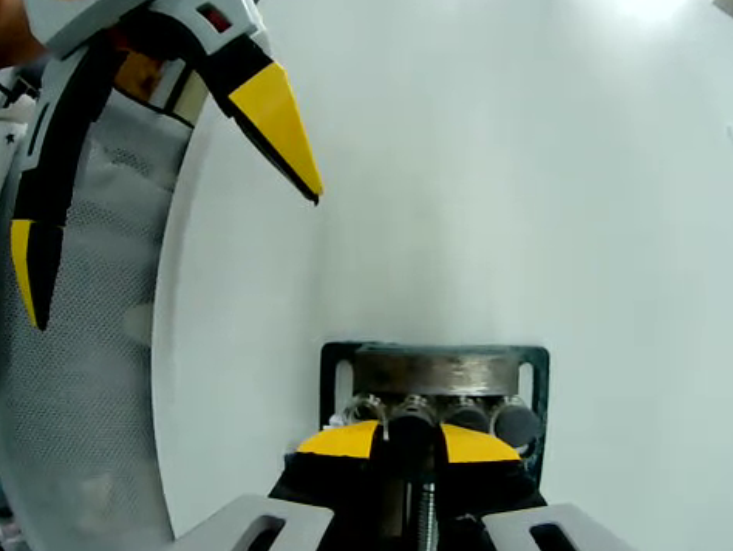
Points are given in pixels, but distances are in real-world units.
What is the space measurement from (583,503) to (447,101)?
1.034 feet

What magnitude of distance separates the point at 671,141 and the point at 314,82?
12.99 inches

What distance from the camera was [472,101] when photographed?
219 millimetres

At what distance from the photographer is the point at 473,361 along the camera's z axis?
14.3 centimetres

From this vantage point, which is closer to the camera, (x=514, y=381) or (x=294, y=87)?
(x=514, y=381)

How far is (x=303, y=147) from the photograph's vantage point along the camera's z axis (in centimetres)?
10.4

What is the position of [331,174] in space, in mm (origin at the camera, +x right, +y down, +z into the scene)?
(-26, -72, 227)

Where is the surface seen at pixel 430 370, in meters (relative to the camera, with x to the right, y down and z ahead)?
(0.029, 0.044, 0.146)

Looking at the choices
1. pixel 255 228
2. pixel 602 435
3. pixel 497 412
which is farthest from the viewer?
pixel 255 228

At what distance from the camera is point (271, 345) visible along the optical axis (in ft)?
0.69

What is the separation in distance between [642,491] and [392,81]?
383mm

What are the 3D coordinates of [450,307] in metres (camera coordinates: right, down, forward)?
(0.051, 0.019, 0.194)

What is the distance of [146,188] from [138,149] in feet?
0.13

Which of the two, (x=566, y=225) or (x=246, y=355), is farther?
(x=246, y=355)

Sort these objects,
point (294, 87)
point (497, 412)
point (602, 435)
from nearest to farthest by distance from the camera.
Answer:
point (497, 412) < point (602, 435) < point (294, 87)

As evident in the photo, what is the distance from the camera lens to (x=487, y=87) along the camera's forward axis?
22.0 centimetres

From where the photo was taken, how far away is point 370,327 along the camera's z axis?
7.90 inches

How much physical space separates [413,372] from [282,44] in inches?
13.06

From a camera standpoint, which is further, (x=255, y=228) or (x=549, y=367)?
(x=255, y=228)

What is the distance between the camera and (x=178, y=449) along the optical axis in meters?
0.21

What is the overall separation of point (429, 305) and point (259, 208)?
0.14m

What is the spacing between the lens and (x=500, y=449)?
80mm

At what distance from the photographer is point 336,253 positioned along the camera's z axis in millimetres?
214
